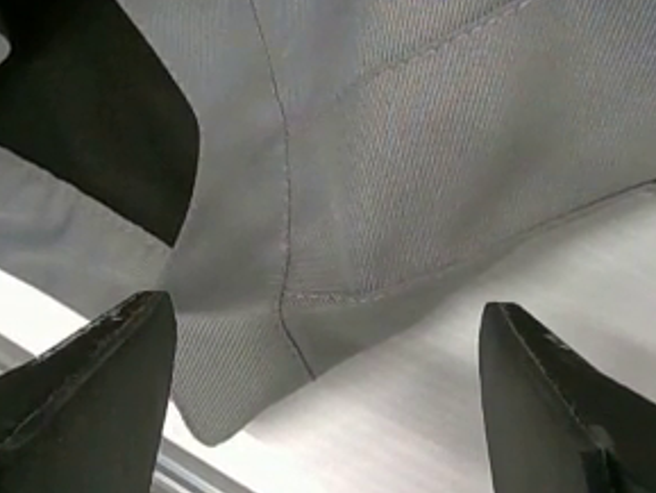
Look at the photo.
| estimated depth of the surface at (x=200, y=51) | 23.6cm |
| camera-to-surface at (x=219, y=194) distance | 23.8cm |
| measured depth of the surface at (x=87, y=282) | 28.1cm |
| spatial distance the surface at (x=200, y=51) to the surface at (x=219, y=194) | 3.8cm |
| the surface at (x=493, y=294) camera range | 22.4cm |
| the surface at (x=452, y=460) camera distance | 24.2cm |
